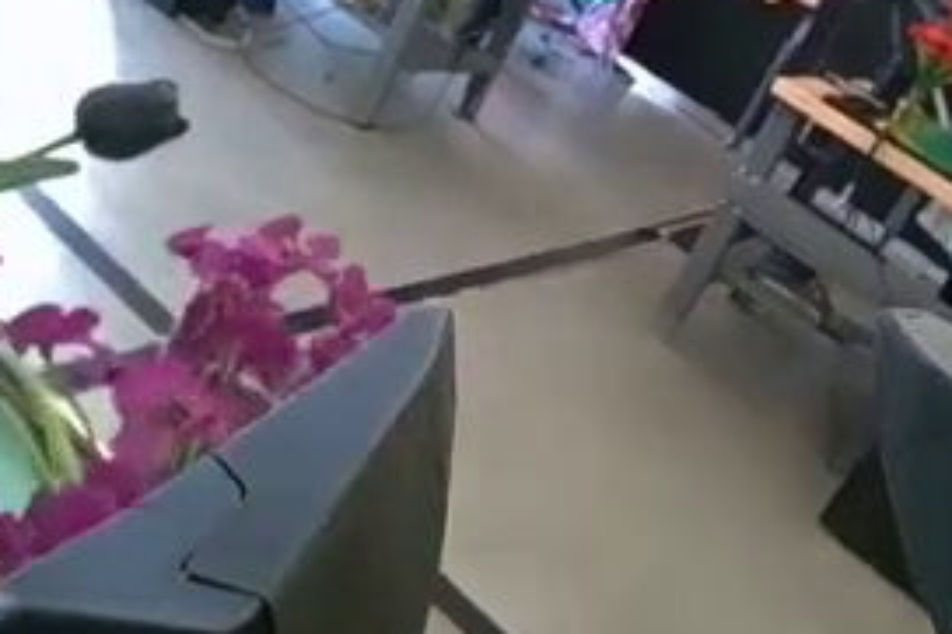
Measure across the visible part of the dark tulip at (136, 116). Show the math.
Real size ≈ 4.3 cm
Edge pixels: (77, 134), (177, 104)
Size in pixels = √((177 - 77)² + (134 - 104)²) = 104 px
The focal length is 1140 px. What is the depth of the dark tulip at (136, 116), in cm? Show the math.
Distance from the camera = focal length · real size / size in pixels = 1140 · 4.3 / 104 = 47.1 cm
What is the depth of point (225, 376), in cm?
33.6
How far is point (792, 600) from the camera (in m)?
2.43
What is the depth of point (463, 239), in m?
3.23
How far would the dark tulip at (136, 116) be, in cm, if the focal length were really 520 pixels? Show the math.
Distance from the camera = focal length · real size / size in pixels = 520 · 4.3 / 104 = 21.5 cm
